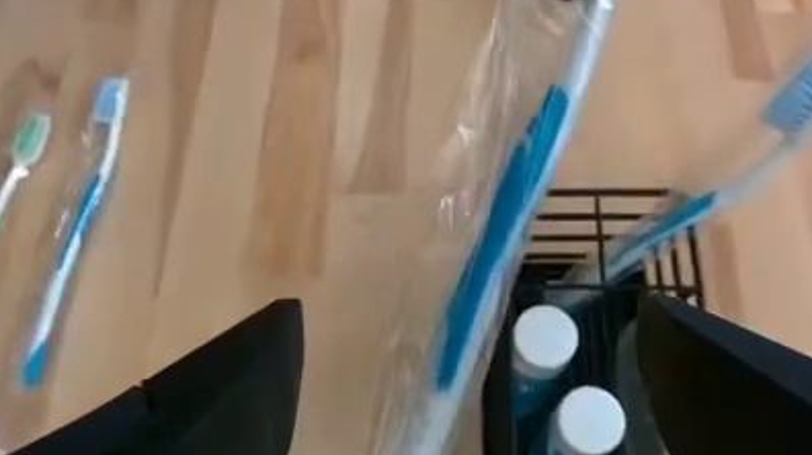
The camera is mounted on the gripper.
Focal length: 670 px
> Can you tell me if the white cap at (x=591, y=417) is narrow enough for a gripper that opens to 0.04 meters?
Yes
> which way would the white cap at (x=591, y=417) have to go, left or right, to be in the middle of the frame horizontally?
left
